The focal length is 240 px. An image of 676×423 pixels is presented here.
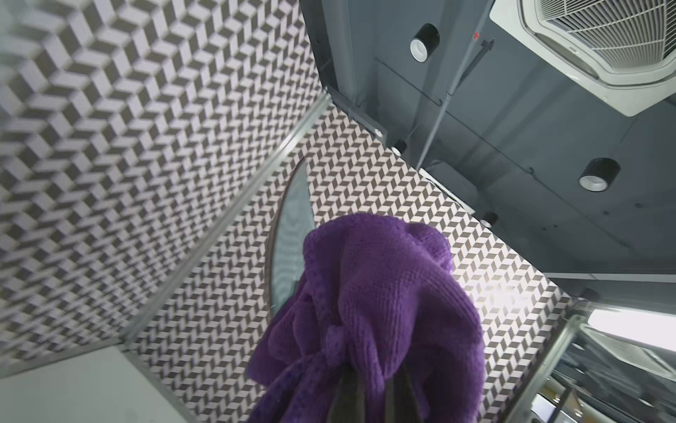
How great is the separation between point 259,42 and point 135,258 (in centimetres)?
56.8

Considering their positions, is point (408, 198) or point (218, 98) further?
point (408, 198)

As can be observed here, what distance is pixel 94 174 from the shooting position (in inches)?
16.10

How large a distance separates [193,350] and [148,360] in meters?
0.137

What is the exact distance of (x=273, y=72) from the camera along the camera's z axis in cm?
59.8

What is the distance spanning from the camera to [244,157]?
69.4cm

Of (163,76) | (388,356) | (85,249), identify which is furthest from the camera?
(85,249)

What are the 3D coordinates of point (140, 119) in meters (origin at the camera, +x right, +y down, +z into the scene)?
(-0.368, -0.165, 0.416)

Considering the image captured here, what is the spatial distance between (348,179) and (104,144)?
545 millimetres

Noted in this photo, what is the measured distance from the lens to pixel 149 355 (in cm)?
70.3

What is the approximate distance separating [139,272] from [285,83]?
0.614 meters

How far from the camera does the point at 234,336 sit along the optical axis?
27.99 inches

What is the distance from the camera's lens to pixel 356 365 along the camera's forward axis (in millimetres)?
65

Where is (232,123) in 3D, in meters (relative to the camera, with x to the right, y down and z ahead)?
(-0.290, -0.223, 0.589)

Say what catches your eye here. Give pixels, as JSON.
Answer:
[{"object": "cloth", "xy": [384, 293]}]

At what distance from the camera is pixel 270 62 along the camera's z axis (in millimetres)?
567

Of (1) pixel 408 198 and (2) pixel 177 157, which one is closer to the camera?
(2) pixel 177 157

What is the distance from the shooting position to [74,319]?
0.545 m
